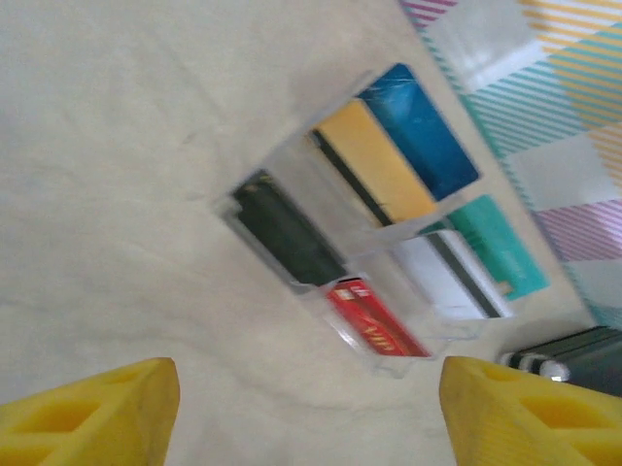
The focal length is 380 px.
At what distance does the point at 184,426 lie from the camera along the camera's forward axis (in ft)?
0.829

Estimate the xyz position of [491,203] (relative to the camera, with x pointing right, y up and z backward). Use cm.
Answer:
(12.2, 2.0, -24.9)

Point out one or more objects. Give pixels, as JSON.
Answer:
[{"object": "clear compartmented tray", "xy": [293, 160]}]

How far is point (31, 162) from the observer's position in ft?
0.737

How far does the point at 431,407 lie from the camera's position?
1.167ft

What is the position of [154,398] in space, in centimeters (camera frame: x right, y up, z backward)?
(-3.2, -3.5, -8.0)

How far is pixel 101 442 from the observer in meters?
0.061

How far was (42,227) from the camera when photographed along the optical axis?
0.737ft

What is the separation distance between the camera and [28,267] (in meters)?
0.220

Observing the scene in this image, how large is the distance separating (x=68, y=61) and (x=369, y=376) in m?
0.320

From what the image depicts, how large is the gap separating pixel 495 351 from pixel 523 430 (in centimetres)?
39.2

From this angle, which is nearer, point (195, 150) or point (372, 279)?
point (195, 150)

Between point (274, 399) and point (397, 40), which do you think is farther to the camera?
point (397, 40)

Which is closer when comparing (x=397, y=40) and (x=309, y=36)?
(x=309, y=36)

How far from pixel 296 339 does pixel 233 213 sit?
0.110 metres

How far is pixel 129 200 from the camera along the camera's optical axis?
24.8 centimetres

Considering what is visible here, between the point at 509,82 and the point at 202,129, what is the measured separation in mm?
315

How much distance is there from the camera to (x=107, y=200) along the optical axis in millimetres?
242
